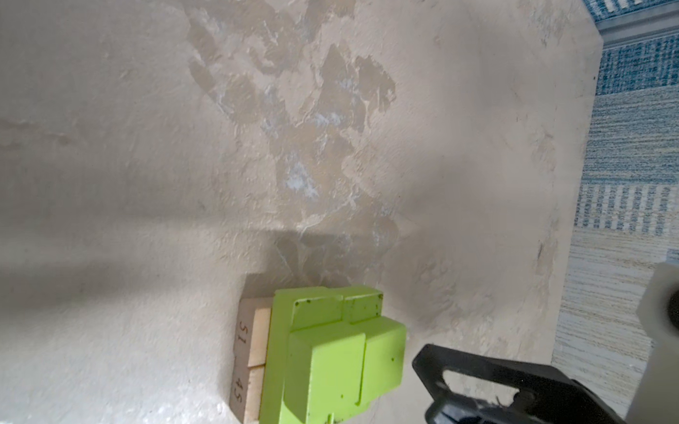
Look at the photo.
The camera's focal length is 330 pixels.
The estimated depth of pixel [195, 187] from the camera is one hundred twenty-seven millimetres.
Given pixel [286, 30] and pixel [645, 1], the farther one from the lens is pixel [645, 1].
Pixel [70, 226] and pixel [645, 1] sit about seven hundred thirteen millimetres from each other.
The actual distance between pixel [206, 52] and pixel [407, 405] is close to two hundred sixty-two millimetres.
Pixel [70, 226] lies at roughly ninety-eight millimetres from the camera.
